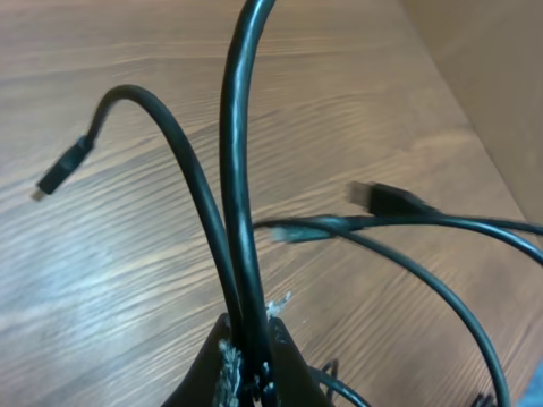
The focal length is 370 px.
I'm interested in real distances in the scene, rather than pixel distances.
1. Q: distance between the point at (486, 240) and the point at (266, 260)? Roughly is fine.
Around 47 centimeters.
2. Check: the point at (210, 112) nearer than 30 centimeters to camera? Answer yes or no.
No.
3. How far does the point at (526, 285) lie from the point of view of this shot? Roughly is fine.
Around 69 centimeters.
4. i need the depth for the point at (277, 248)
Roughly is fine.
Around 44 centimeters.
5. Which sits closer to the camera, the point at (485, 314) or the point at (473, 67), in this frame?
The point at (485, 314).
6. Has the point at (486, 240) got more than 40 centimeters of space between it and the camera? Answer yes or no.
Yes.
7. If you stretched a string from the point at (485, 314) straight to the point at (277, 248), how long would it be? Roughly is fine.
Around 39 centimeters.
